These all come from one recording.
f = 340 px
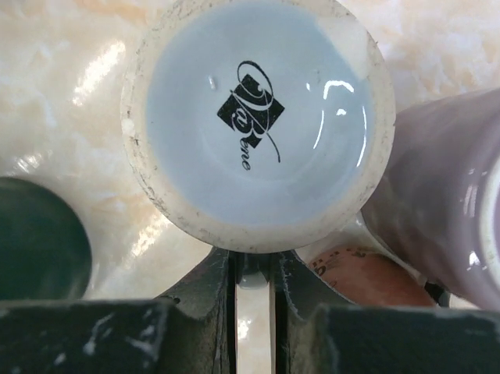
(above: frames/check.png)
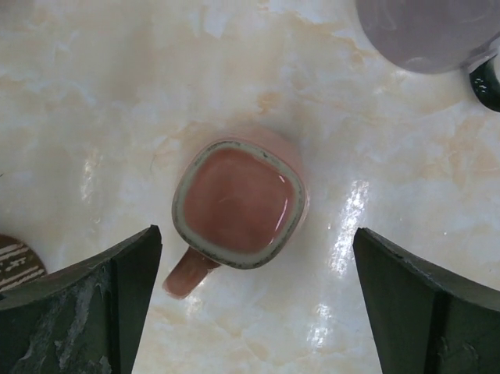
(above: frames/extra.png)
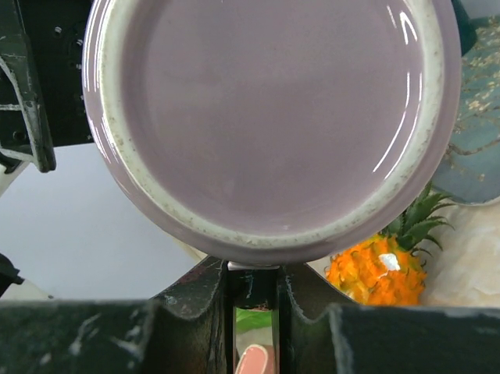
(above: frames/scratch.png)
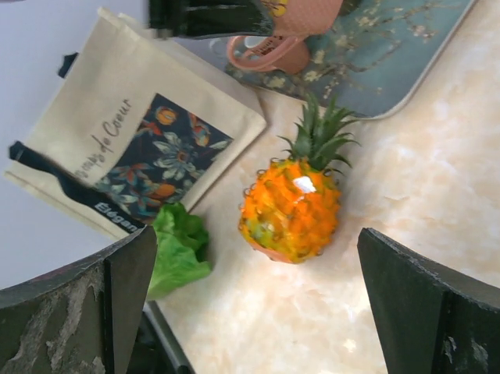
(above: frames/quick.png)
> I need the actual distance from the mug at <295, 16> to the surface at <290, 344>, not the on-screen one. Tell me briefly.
That's roughly 12.5 inches.
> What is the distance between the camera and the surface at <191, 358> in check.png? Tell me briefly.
Roughly 1.5 inches from the viewpoint.
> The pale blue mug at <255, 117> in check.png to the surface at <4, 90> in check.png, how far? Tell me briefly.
The distance is about 6.3 inches.
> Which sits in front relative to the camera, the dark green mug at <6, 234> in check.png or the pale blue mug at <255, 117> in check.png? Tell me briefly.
Should be the pale blue mug.
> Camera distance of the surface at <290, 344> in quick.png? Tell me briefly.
13.9 inches or so.
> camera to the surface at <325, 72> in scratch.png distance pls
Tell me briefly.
The surface at <325, 72> in scratch.png sits about 3.2 inches away.
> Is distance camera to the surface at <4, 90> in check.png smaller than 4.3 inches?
no
